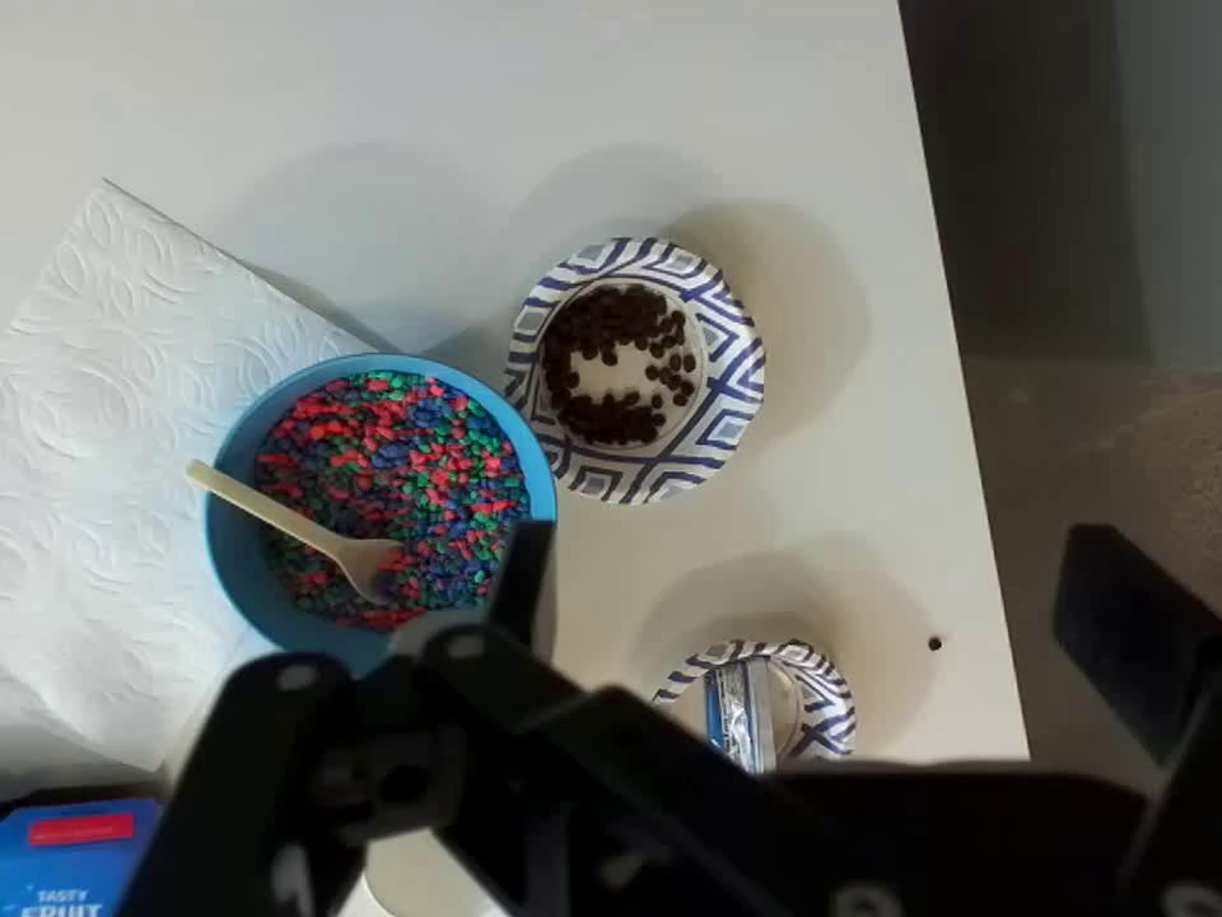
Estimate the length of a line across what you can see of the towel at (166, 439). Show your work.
True span ≈ 28.2 cm
Endpoints: (3, 709), (263, 280)
Span in pixels = √((263 - 3)² + (709 - 280)²) = 502 px
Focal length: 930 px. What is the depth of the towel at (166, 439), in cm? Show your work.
Depth = focal length · true span / span in pixels = 930 · 28.2 / 502 = 52.2 cm
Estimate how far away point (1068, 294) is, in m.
1.078
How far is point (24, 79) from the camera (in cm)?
44.8
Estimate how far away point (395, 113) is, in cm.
49.1
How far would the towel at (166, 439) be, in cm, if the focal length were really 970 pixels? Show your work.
Depth = focal length · true span / span in pixels = 970 · 28.2 / 502 = 54.5 cm
